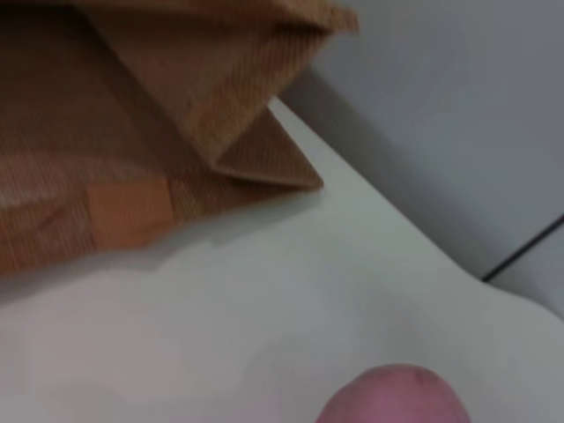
Estimate, in the real 3D scene, the distance from the surface at (402, 55) to the surface at (33, 218). I need it in centimetres. Roughly is fine.
21 cm.
Estimate, in the real 3D scene, the distance from the surface at (513, 365) to the surface at (245, 397). I need it in centimetres. Roughly is fine.
15 cm.
Estimate, in the real 3D scene, the distance from the surface at (111, 164) to the surface at (503, 152). I need it in centimetres. Roughly is fine.
21 cm.
i need the depth for the surface at (297, 378)
I need it in centimetres. Roughly is fine.
25 cm.
